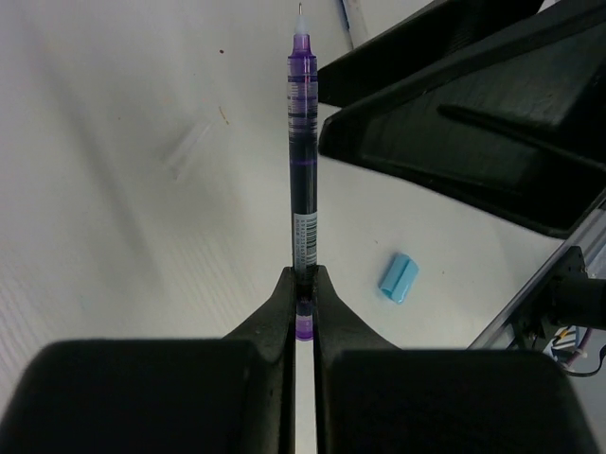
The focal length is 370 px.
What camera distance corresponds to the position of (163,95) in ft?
0.773

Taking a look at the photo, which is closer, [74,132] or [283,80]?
[74,132]

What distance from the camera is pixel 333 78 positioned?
0.495 ft

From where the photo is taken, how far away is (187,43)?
0.245 metres

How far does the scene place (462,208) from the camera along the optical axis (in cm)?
40.1

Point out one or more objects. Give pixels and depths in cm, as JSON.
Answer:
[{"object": "dark purple-black pen", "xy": [303, 142], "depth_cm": 12.2}]

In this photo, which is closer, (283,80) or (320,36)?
(283,80)

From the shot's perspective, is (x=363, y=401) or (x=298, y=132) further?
(x=298, y=132)

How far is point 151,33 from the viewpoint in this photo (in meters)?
0.233

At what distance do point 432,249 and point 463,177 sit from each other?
10.65 inches

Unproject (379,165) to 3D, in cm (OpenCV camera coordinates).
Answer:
(2.1, -1.9, 11.2)

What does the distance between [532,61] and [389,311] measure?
0.270 metres

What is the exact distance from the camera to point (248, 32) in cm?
27.0

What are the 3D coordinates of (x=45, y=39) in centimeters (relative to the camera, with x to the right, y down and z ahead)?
(-14.5, -10.5, 20.3)

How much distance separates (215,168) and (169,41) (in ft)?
0.285

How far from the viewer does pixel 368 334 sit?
82 mm

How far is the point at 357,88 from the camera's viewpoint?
153 mm

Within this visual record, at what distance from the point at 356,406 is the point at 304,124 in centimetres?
10.1
